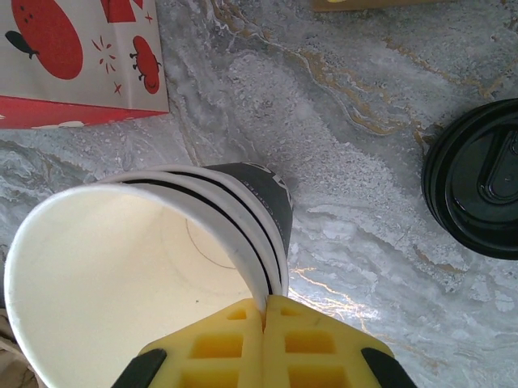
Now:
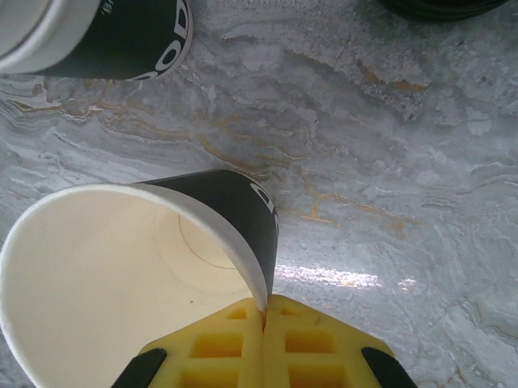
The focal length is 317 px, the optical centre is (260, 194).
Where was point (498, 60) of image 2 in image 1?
out of view
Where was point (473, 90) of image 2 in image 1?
[502, 280]
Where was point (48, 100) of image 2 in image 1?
hidden
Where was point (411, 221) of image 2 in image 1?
[444, 363]
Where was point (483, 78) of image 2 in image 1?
[510, 273]
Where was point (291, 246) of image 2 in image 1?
hidden
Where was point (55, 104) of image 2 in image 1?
hidden
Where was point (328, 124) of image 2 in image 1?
[385, 285]
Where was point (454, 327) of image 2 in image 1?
out of view
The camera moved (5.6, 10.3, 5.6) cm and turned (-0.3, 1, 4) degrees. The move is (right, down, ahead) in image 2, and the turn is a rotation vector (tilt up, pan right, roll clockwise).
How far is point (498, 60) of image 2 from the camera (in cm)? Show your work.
Same point in image 1: out of view, so can't triangulate
Estimated depth ≈ 16.2 cm
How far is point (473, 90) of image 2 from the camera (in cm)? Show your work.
Same point in image 1: (502, 280)
Lens distortion: small
Without the rotation = (502, 280) rotated by (0.3, -1, -4) degrees = (498, 260)
Disparity in y = 260 - 90 = 170 px
Pixels from centre = 260 - 194 = 66 px
Depth = (focal length * move down - pixels from centre * move ahead) / disparity = (317 * 10.3 - 66 * 5.6) / 170 = (3265.1 - 369.6) / 170 = 2895.5 / 170 = 17.0 cm
